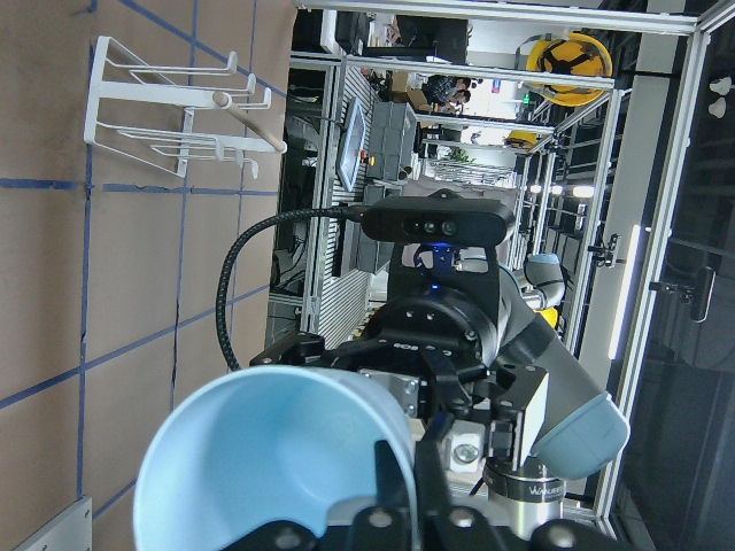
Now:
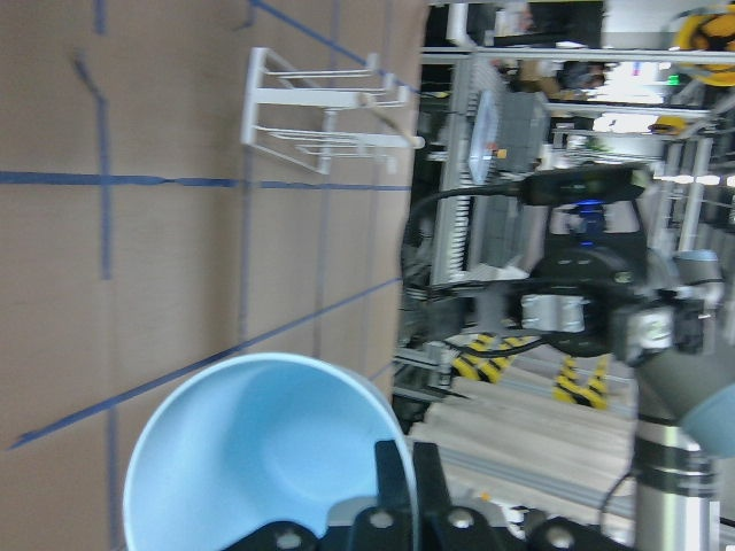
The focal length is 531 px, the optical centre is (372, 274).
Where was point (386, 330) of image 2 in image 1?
[255, 339]
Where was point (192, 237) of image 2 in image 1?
[18, 246]
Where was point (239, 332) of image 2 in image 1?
[80, 352]
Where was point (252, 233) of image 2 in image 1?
[95, 241]
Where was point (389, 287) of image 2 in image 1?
[259, 295]
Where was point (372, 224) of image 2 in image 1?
[239, 230]
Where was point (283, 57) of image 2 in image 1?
[130, 49]
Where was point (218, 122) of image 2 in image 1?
[51, 116]
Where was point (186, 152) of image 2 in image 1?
[9, 149]
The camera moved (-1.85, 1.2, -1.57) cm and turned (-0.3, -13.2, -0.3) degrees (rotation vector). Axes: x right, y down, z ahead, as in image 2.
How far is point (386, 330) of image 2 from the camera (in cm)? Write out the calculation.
Same point in image 1: (255, 339)
Lens distortion: small
Without the rotation = (255, 339) rotated by (0.3, 13.2, 0.3) degrees = (379, 334)
Parallax in x = 379 - 386 = -7 px, too small to triangulate
Depth by eye ≈ 140.2 cm
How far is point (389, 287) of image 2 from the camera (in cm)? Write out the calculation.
Same point in image 1: (259, 295)
Lens distortion: small
Without the rotation = (259, 295) rotated by (0.3, 13.2, 0.3) degrees = (383, 292)
Parallax in x = 383 - 389 = -6 px, too small to triangulate
Depth by eye ≈ 137.9 cm
